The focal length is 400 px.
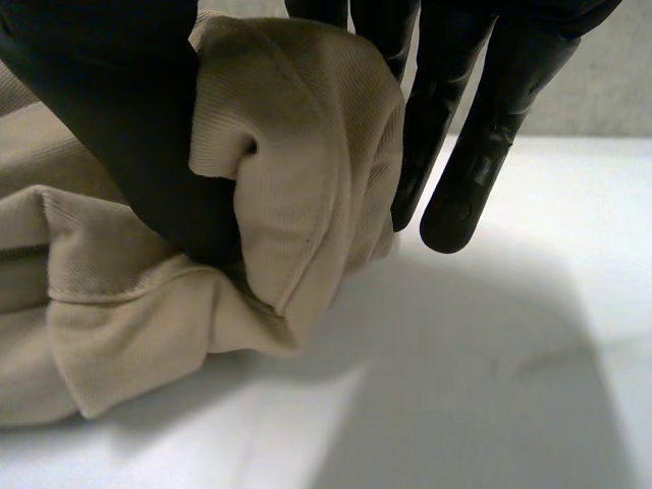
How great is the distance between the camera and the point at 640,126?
494 mm

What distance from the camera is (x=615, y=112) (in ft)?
1.64

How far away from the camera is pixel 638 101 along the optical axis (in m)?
0.49

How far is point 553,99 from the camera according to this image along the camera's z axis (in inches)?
20.49
